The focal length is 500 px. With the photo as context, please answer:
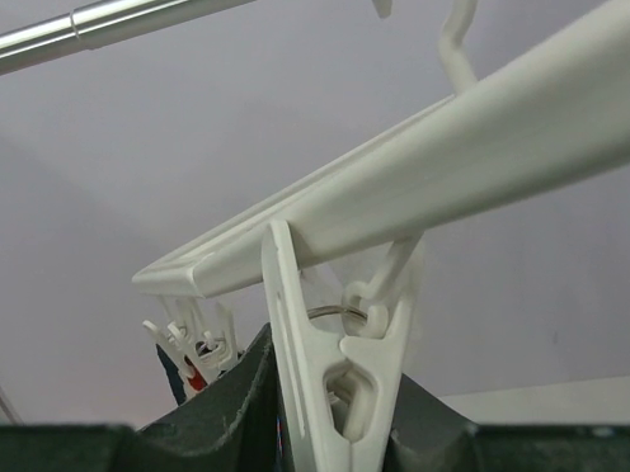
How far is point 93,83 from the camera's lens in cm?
65.5

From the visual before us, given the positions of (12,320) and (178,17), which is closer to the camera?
(178,17)

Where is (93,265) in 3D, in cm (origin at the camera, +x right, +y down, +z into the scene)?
(-34.2, 4.6, 76.5)

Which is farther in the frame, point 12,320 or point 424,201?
point 12,320

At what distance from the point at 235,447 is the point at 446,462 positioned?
0.04m

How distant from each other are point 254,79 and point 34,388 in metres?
0.69

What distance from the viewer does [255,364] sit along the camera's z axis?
107 millimetres

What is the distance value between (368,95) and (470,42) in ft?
0.42

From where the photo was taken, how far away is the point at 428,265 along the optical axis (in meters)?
0.69

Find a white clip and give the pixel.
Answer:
(329, 391)

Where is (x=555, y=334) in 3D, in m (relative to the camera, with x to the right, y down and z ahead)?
(0.348, 0.142, 0.702)

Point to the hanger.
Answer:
(526,137)

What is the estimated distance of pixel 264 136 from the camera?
65.1cm

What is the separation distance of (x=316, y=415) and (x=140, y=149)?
66.0 cm

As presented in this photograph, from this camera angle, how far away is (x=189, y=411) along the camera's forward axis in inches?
3.25

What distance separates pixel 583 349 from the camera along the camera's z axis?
0.70m

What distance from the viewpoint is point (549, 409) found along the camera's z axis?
68.6 centimetres

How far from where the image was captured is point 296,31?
599 millimetres

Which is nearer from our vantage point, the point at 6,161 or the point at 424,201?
the point at 424,201
